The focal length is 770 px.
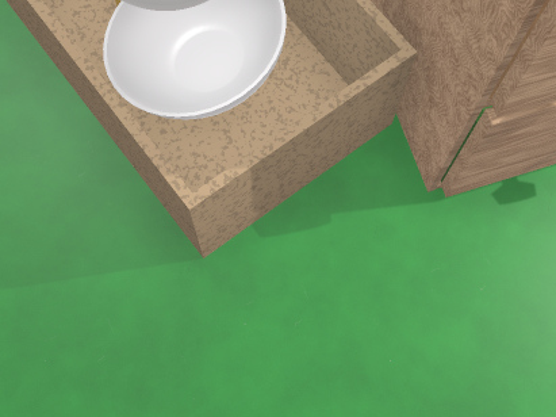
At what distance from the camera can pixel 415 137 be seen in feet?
2.09

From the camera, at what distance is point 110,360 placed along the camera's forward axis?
0.60m

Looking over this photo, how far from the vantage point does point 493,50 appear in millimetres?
448

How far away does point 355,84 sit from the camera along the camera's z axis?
1.788ft

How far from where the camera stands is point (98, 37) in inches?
27.07

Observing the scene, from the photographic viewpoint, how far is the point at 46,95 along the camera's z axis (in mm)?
672

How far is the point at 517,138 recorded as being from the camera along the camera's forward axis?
549 millimetres

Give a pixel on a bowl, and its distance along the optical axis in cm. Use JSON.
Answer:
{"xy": [198, 49], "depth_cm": 65.3}

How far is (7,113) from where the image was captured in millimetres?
666
